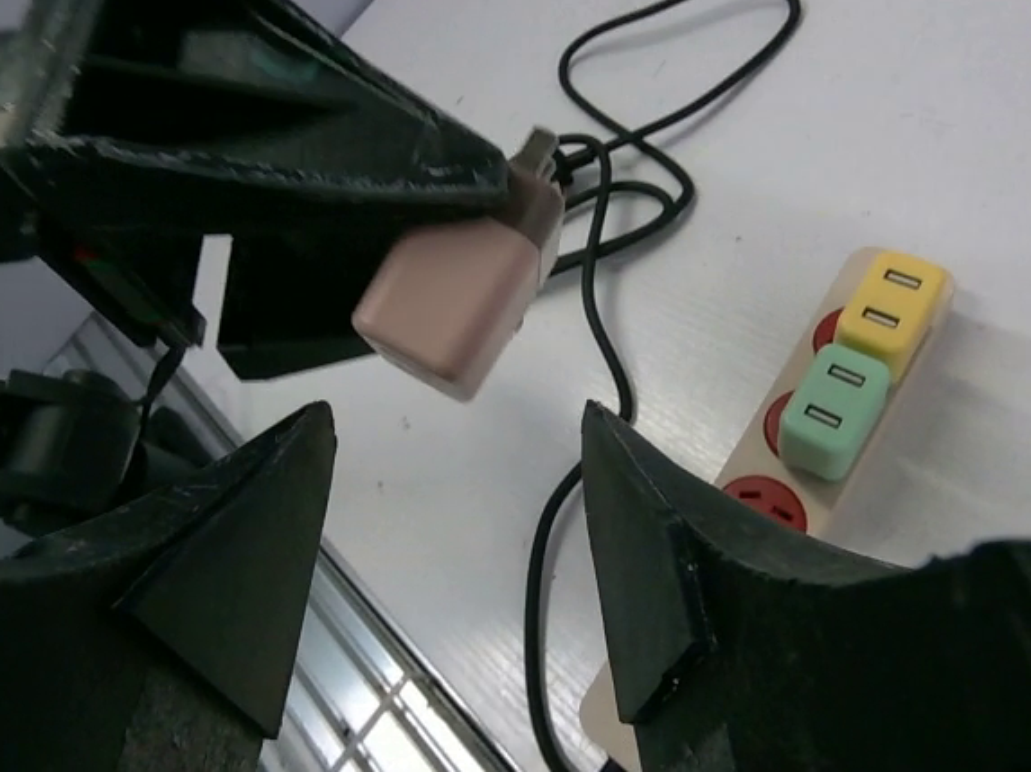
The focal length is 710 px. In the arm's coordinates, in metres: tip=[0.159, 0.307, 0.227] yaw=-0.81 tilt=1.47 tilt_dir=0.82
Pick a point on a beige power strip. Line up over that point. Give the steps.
Beige power strip: at (794, 497)
Where the gripper would land: (453, 424)
Gap right in the picture ~ 0.049 m
Gap up in the picture ~ 0.037 m, after correcting for the viewing angle (in raw pixels, the point is below the landing spot)
Picture right, in the arm's axes = (cos(yaw), sin(yaw)) = (cos(-0.81), sin(-0.81)) = (0.689, -0.724)
Picture up, in the arm's axes = (-sin(yaw), cos(yaw)) = (0.724, 0.689)
Move = gap right * picture right + gap up * picture up = 0.049 * (0.689, -0.724) + 0.037 * (0.724, 0.689) = (0.061, -0.010) m
Goal = tip + move = (0.159, 0.307) + (0.061, -0.010) = (0.220, 0.297) m
Distance to move = sqrt(0.061**2 + (-0.010)**2) = 0.062 m
Lined up already (within 0.02 m)? 0.062 >= 0.02, so no
